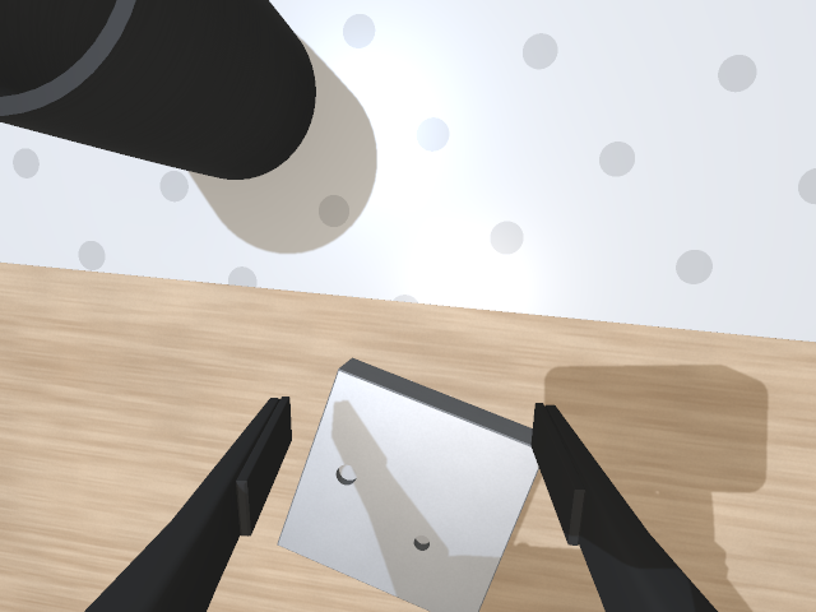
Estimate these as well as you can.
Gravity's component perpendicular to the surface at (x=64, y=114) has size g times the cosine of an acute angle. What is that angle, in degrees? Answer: about 90 degrees
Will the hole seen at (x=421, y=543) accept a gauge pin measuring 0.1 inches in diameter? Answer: yes
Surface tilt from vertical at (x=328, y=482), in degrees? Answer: about 90 degrees
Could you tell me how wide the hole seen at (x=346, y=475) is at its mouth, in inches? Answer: about 0.3 inches
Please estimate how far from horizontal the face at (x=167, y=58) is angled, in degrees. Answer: about 90 degrees
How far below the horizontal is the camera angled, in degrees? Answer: about 80 degrees
